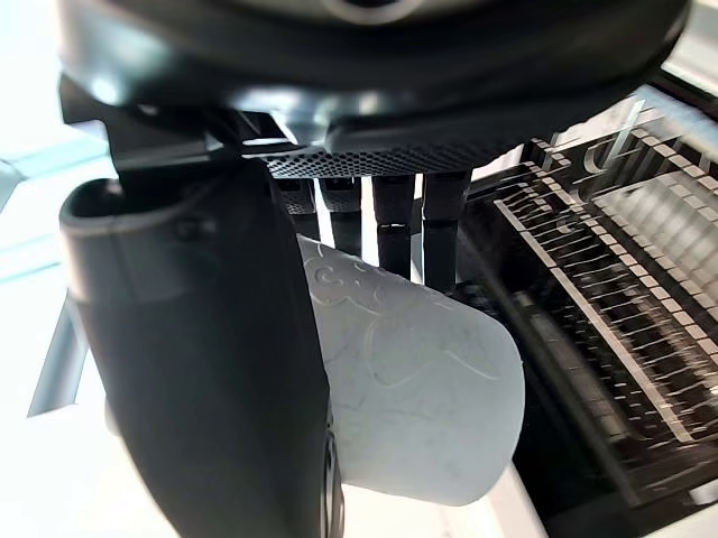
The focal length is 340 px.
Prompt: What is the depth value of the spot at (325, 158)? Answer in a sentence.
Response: It's 8.3 cm away.

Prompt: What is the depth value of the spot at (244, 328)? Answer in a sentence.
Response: It's 5.4 cm away.

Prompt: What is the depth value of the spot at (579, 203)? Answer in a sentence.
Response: It's 62.4 cm away.

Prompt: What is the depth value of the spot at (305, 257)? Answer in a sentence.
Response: It's 9.4 cm away.

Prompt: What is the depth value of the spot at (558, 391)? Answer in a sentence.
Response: It's 43.8 cm away.

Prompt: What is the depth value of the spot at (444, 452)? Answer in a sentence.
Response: It's 8.8 cm away.

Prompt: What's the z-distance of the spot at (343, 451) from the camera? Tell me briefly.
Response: About 8.5 cm from the camera.

